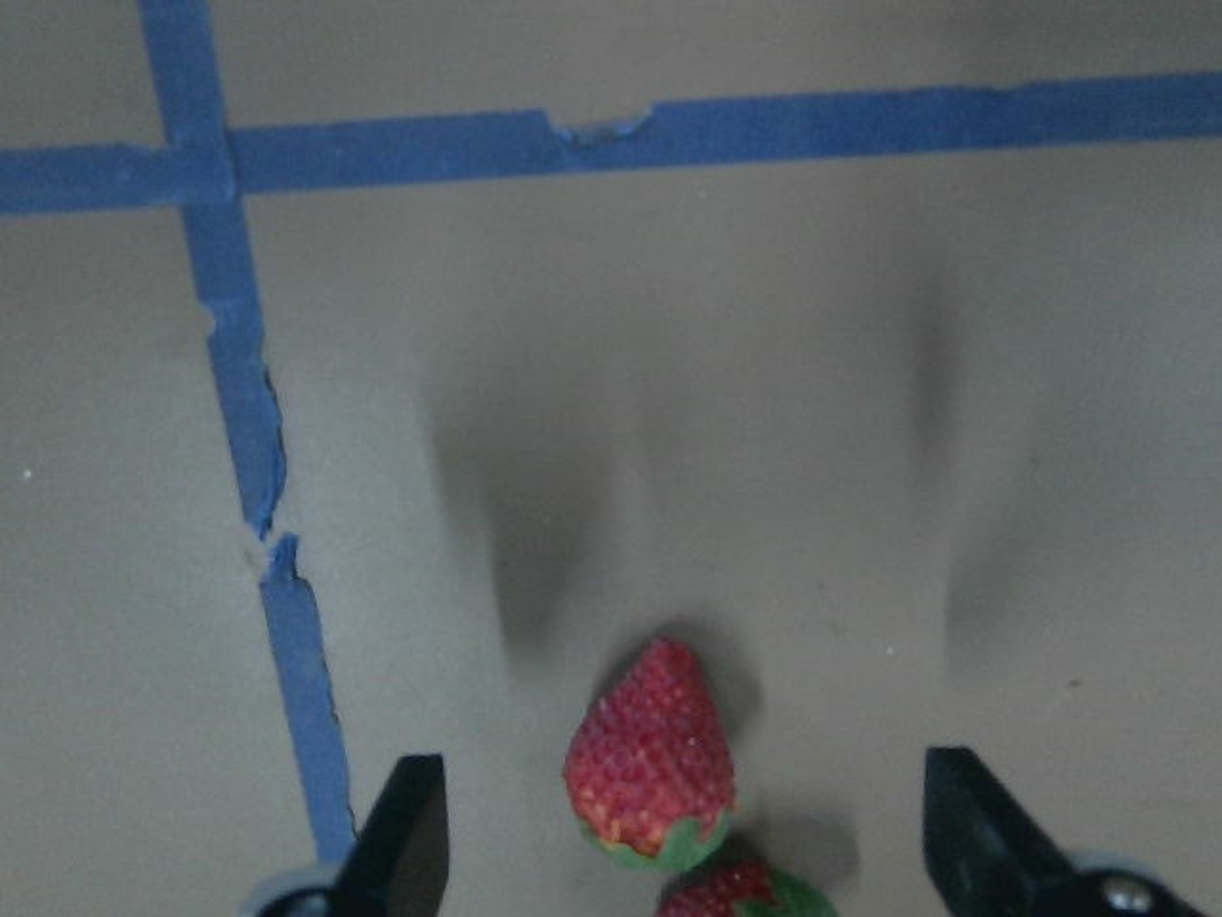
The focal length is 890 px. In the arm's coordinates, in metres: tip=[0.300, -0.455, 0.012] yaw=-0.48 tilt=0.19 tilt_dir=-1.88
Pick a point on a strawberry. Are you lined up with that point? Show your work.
Strawberry: pixel (646, 765)
Spot straight below the gripper: (681, 780)
Error right in the image ≈ -0.007 m
Error up in the image ≈ 0.007 m
Image right, in the arm's axes = (cos(yaw), sin(yaw)) = (cos(-0.48), sin(-0.48)) = (0.887, -0.462)
Image up, in the arm's axes = (-sin(yaw), cos(yaw)) = (0.462, 0.887)
Move = error right × image right + error up × image up = -0.007 × (0.887, -0.462) + 0.007 × (0.462, 0.887) = (-0.003, 0.009) m
Target = tip + move = (0.300, -0.455) + (-0.003, 0.009) = (0.297, -0.446) m
Length of the move = √((-0.003)² + 0.009²) = 0.009 m
Lined up (within 0.02 m)? 0.009 < 0.02, so yes
